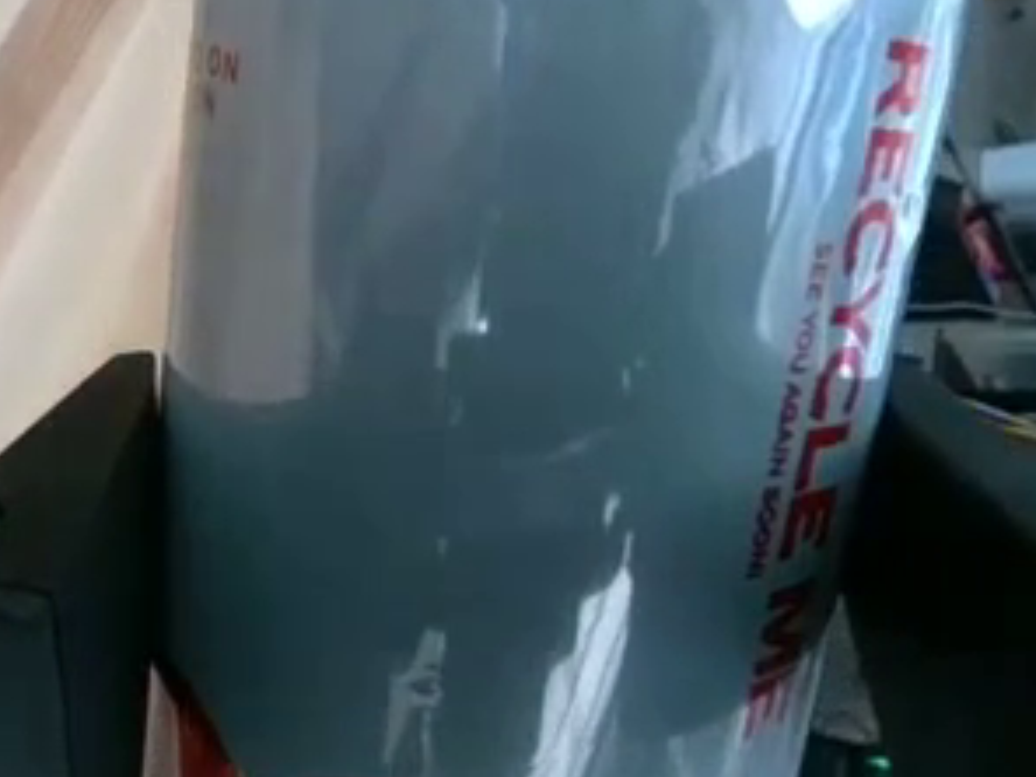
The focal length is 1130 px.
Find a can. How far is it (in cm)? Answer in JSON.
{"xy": [579, 22], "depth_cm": 6.9}
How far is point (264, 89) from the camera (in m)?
0.078
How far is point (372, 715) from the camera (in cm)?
8.0
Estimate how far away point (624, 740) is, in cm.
8.1
